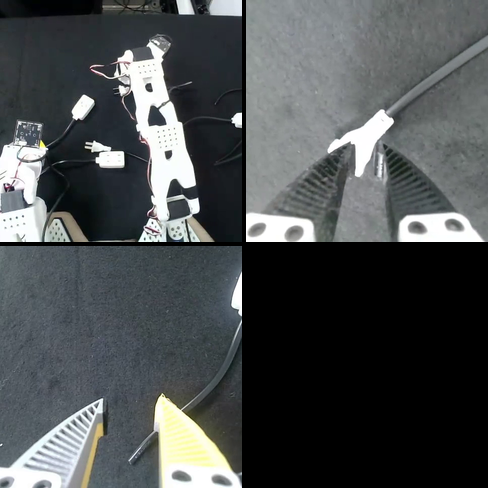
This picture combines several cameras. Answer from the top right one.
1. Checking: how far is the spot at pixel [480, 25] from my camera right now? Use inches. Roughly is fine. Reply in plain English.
The spot at pixel [480, 25] is at a depth of 4 inches.
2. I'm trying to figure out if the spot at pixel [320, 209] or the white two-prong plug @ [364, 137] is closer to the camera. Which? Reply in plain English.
Of the two, the spot at pixel [320, 209] and the white two-prong plug @ [364, 137], the one nearest the camera is the spot at pixel [320, 209].
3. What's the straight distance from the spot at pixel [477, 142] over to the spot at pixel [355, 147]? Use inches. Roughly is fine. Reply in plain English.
The spot at pixel [477, 142] and the spot at pixel [355, 147] are 3 inches apart.
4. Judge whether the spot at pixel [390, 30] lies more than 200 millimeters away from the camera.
Nope
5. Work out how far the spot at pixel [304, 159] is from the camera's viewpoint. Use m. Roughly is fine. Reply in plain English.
The depth of the spot at pixel [304, 159] is 0.16 meters.
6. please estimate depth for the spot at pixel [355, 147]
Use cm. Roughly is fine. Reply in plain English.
From the lens, the spot at pixel [355, 147] is about 13 centimeters away.
